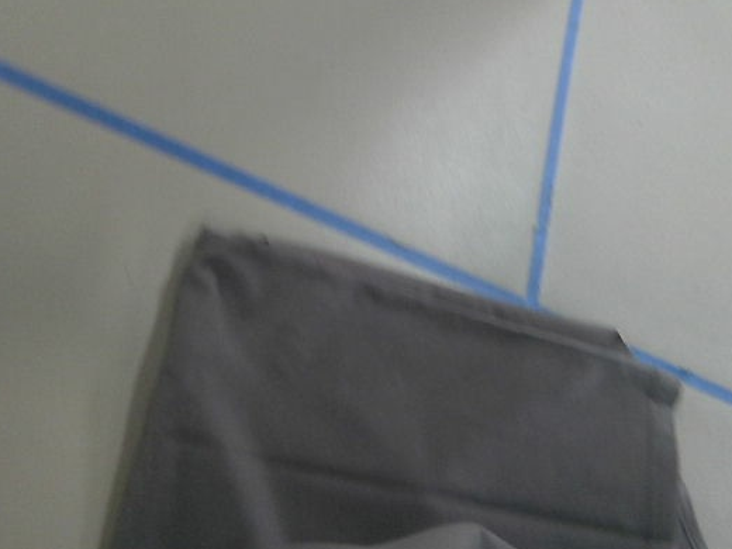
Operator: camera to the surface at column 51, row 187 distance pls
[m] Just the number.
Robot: 0.330
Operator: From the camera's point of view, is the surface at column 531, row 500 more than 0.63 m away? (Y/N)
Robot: N
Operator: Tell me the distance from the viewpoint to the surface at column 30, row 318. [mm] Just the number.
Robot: 308
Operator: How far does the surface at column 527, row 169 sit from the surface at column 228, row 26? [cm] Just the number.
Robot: 21.7
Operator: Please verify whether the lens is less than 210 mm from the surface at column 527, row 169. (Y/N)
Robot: N
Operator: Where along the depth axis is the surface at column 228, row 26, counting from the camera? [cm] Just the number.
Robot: 39.6
